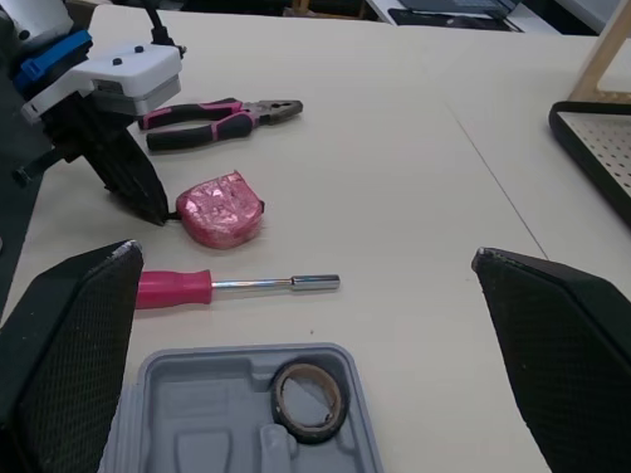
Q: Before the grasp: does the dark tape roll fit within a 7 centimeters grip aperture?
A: yes
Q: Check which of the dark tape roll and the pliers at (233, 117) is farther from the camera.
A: the pliers
